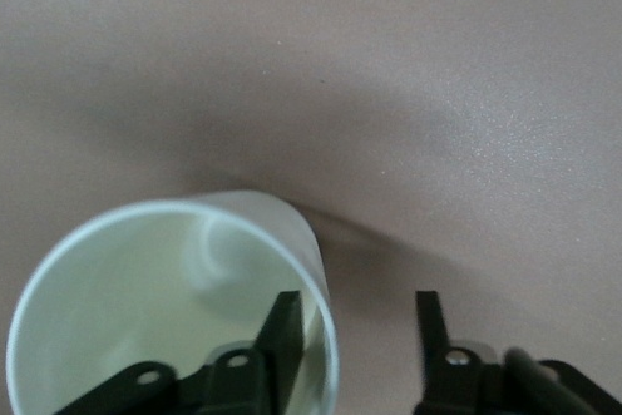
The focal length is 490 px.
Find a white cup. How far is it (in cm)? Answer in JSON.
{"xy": [164, 281], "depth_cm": 17.2}
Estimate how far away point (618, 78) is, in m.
0.187
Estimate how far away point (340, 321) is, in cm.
18.8
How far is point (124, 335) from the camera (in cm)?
15.1
